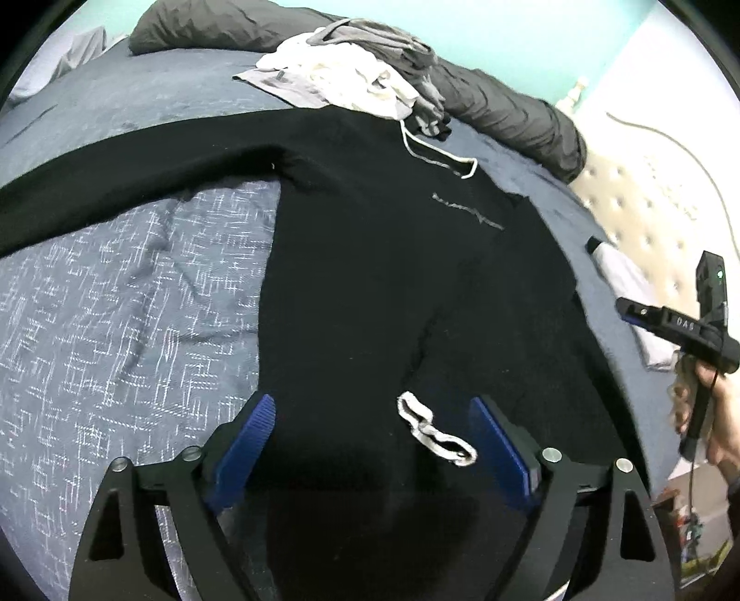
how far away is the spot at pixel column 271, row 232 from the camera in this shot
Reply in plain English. The camera is separated from the spot at pixel column 271, row 232 by 201 mm.
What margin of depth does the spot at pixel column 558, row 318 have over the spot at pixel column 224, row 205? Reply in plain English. The range offset of the spot at pixel column 558, row 318 beyond the spot at pixel column 224, row 205 is 107 mm.
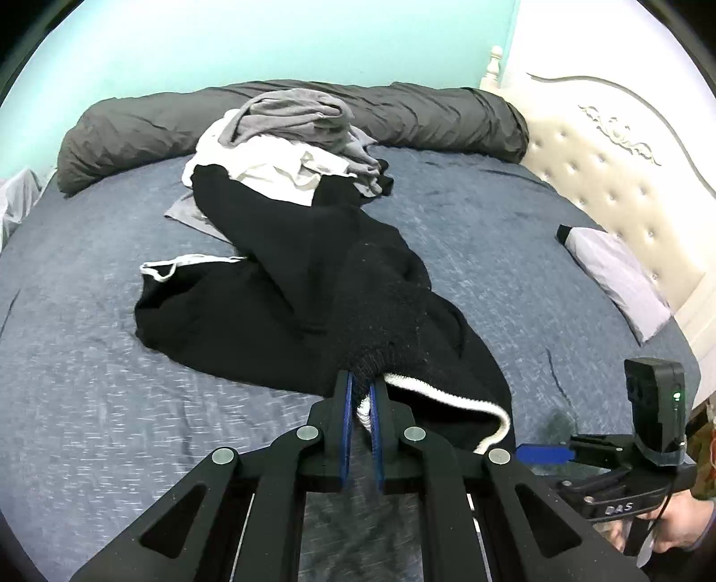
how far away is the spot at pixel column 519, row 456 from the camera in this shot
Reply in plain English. The camera is separated from the spot at pixel column 519, row 456 by 202 mm.
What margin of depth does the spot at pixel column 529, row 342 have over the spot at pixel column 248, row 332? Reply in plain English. The range offset of the spot at pixel column 529, row 342 beyond the spot at pixel column 248, row 332 is 106 mm.
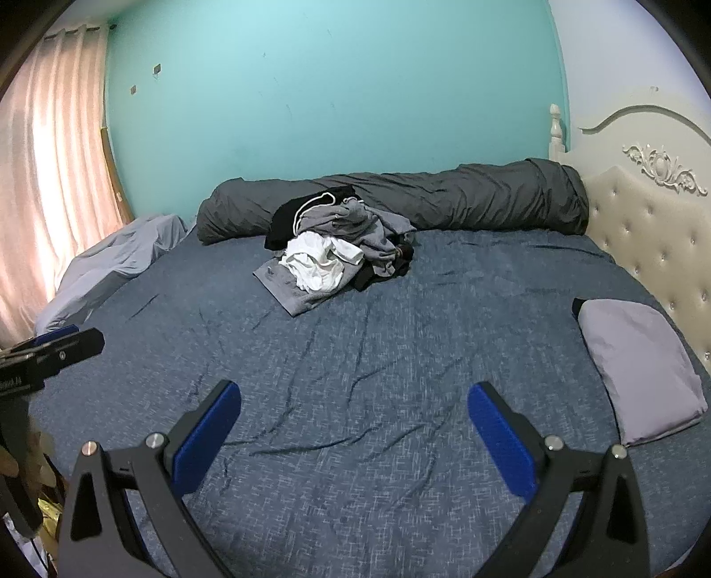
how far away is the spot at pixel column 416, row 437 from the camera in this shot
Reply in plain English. The camera is separated from the spot at pixel column 416, row 437 by 377 mm.
